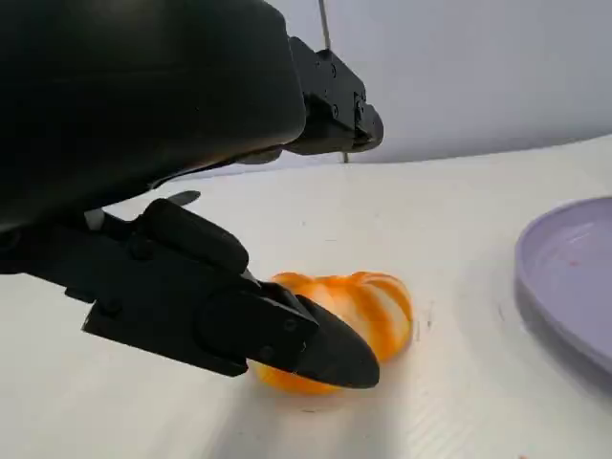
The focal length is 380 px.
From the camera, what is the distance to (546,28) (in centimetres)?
41.3

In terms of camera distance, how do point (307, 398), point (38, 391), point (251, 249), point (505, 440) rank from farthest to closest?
point (251, 249) → point (38, 391) → point (307, 398) → point (505, 440)

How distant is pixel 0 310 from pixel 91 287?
0.400 metres

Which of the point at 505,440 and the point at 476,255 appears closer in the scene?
the point at 505,440

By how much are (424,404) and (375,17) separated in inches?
16.53

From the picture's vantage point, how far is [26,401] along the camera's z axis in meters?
0.259

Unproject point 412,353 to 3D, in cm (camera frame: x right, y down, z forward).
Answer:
(6.4, 7.7, 23.6)

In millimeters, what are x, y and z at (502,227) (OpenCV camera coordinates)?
(176, -4, 345)

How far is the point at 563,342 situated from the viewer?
220 millimetres

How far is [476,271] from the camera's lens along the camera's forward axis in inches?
11.66

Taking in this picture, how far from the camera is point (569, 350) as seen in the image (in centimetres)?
21.5

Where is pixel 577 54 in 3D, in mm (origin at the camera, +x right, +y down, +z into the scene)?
(303, -201, 424)

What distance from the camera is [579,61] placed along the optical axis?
0.427 metres

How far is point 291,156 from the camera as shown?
0.576m

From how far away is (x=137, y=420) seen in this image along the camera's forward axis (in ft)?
0.747

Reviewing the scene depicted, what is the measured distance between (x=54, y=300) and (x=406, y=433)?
13.93 inches

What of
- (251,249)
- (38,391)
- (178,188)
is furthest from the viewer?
(178,188)

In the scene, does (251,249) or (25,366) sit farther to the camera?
(251,249)

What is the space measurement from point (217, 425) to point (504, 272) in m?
0.231

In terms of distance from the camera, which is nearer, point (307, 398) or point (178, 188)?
point (307, 398)

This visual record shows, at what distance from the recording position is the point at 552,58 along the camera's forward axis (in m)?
0.430

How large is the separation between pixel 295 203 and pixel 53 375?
295 mm

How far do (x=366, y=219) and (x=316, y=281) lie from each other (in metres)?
0.179
